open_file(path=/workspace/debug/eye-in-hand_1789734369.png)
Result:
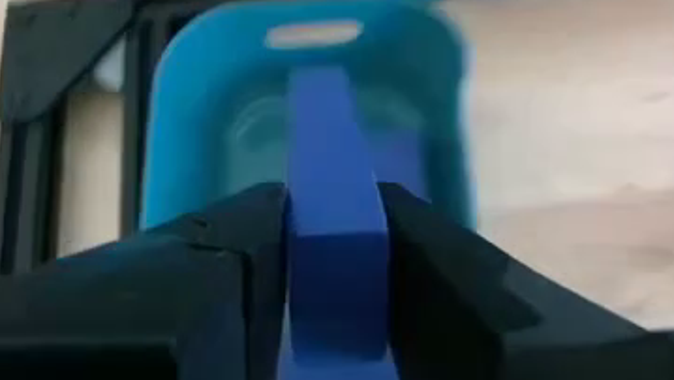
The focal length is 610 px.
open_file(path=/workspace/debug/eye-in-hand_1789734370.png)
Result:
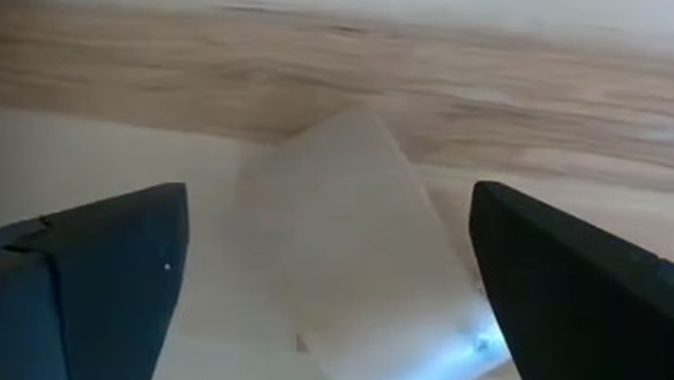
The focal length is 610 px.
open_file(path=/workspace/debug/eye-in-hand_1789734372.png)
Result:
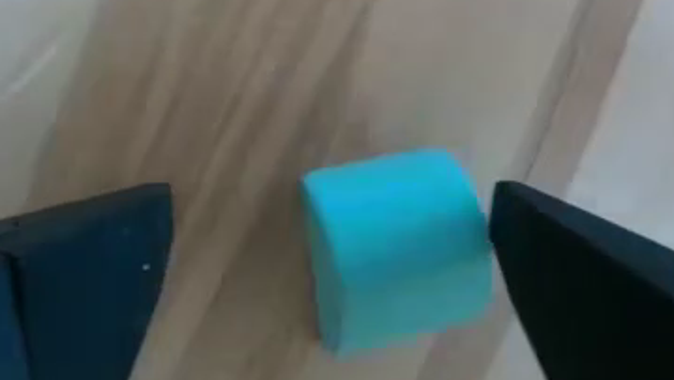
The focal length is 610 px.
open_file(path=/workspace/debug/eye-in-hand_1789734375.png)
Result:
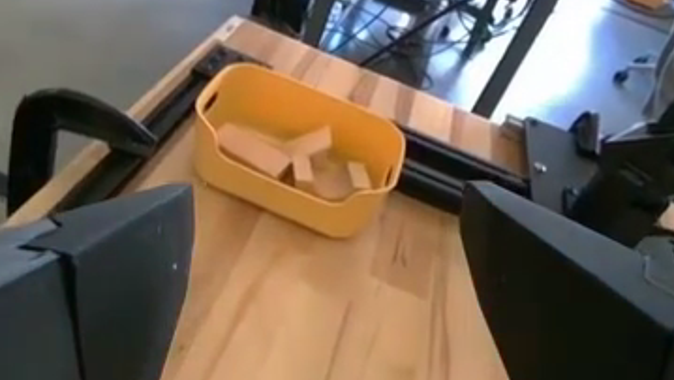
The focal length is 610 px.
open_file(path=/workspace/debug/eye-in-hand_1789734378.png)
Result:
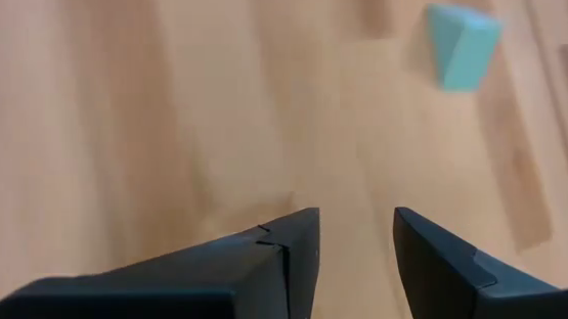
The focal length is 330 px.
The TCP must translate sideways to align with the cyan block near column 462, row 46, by 7 centimetres right.
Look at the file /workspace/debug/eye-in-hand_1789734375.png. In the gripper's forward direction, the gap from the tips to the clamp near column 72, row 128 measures 30 centimetres.
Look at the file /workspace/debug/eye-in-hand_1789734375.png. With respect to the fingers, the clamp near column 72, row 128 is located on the left.
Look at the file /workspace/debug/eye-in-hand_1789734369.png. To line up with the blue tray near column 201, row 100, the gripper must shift left.
